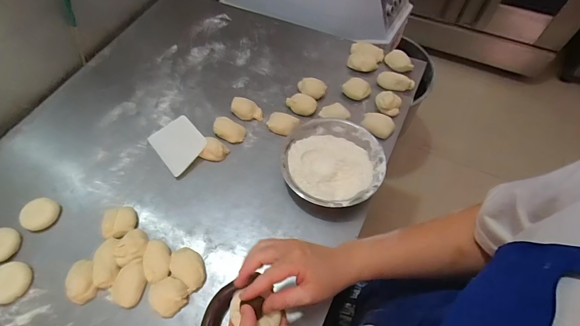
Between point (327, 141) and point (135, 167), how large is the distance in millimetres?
399

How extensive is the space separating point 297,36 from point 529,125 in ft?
5.415

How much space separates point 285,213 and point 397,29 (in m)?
0.766

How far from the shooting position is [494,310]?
0.797 ft

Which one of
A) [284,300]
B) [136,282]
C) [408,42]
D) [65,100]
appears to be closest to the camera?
[284,300]

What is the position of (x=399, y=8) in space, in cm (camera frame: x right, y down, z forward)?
(33.0, -46.7, 100.8)

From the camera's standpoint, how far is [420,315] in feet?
1.299

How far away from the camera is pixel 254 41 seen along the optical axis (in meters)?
0.867

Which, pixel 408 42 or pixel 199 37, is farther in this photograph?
pixel 408 42

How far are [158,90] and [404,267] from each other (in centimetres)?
66.5

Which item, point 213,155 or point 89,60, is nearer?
point 213,155

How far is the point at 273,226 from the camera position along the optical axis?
595 mm

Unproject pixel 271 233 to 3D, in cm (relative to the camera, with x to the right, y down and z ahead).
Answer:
(-3.4, 12.9, 58.6)

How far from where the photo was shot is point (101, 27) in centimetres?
84.8

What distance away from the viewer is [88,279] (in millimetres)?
518

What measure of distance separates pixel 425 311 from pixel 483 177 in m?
1.312

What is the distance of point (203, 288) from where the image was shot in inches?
21.00

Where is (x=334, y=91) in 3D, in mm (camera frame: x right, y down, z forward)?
(102, -165, 760)

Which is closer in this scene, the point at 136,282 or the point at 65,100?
the point at 136,282

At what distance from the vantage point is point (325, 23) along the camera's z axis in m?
1.072

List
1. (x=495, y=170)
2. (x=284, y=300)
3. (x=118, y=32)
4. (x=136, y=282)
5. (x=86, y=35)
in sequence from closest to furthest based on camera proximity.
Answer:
(x=284, y=300) < (x=136, y=282) < (x=86, y=35) < (x=118, y=32) < (x=495, y=170)

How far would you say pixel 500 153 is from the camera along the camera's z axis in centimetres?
189.7

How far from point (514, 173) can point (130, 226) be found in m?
2.032
